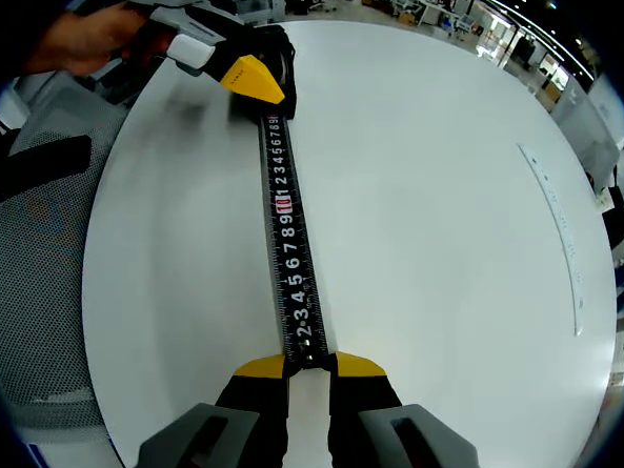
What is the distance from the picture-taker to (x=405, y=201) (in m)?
0.160

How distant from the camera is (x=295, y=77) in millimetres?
216

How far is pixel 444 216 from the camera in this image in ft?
0.514

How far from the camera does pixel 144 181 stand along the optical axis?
168 mm

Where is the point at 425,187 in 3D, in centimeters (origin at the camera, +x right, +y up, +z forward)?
(9.4, 3.9, 16.5)

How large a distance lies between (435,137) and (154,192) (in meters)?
0.275

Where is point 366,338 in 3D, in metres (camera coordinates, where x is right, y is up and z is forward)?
(0.035, -0.066, 0.127)

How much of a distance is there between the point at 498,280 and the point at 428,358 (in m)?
0.094

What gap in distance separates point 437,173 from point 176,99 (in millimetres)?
318

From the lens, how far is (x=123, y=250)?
14.4 centimetres

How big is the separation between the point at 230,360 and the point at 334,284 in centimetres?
8.5

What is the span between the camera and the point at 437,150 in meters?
0.180

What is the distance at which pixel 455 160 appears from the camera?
0.177 m

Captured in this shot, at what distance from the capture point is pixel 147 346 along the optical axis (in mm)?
119

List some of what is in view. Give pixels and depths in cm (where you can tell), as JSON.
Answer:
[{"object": "white table", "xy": [444, 206], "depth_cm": 16.0}, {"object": "grey mesh chair", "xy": [35, 292]}, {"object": "case", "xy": [278, 74], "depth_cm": 15.3}, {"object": "numbered blade", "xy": [288, 261], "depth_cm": 12.0}]

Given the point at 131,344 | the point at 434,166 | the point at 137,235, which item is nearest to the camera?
the point at 131,344

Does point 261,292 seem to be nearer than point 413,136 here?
Yes

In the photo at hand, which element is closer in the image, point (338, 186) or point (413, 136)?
point (338, 186)
